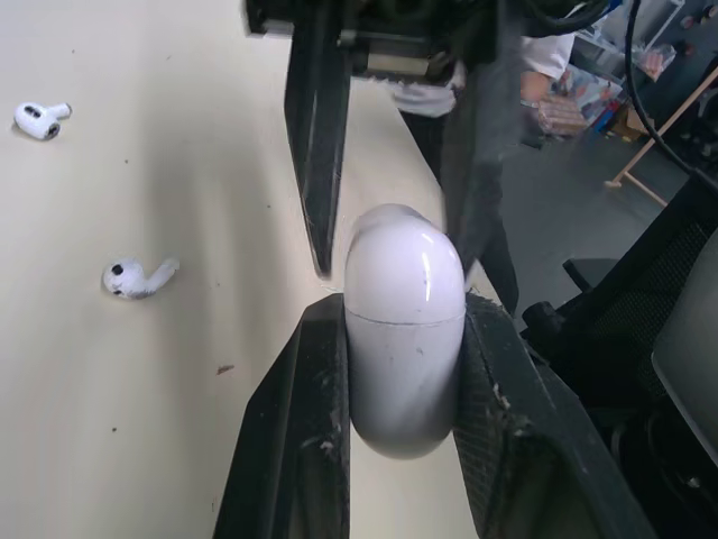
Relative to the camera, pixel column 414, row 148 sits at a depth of 37 centimetres.
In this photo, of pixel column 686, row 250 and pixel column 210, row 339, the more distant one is pixel column 686, row 250.
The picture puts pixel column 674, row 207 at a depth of 44 centimetres.
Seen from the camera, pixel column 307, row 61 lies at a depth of 11 centimetres.
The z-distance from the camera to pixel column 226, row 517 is 5 centimetres.
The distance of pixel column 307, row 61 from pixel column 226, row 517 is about 10 centimetres.
